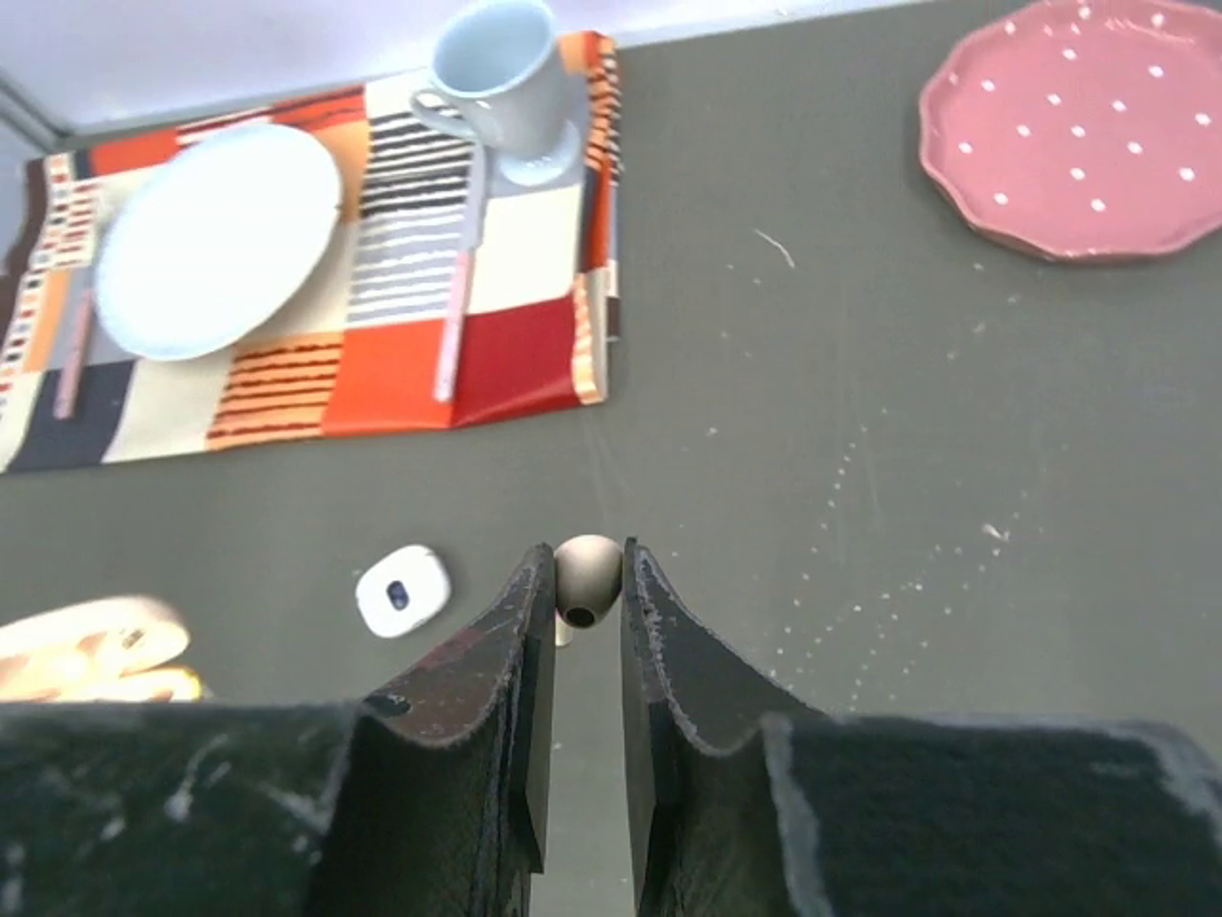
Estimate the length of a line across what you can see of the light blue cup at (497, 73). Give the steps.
Actual size ≈ 10.0 cm
Edge pixels: (441, 36), (572, 122)
Apparent size = √((572 - 441)² + (122 - 36)²) = 157 px
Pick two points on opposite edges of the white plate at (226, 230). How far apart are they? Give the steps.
Actual size ≈ 20.8 cm
Edge pixels: (115, 341), (315, 141)
Apparent size = √((315 - 115)² + (341 - 141)²) = 283 px
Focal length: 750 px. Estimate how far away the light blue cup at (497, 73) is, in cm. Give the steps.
Distance = focal length × actual size / apparent size = 750 × 10.0 / 157 = 47.8 cm
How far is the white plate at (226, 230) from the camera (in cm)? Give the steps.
Distance = focal length × actual size / apparent size = 750 × 20.8 / 283 = 55.1 cm
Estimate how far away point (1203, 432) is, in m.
0.382
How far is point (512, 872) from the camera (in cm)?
6.4
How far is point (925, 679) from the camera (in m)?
0.372
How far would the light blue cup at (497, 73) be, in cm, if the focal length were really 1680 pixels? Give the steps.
Distance = focal length × actual size / apparent size = 1680 × 10.0 / 157 = 107.0 cm
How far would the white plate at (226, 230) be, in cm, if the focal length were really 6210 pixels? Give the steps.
Distance = focal length × actual size / apparent size = 6210 × 20.8 / 283 = 456.4 cm
